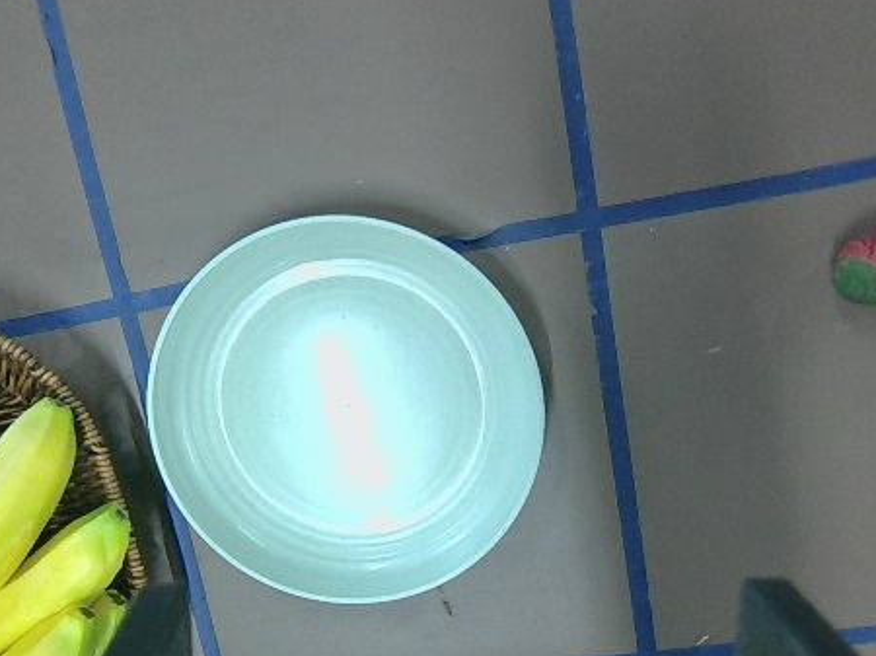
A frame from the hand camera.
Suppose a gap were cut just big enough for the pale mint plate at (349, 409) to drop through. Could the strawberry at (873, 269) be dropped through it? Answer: yes
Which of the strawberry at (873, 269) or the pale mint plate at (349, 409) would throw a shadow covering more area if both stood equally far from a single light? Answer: the pale mint plate
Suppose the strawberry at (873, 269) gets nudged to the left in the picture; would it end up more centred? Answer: yes
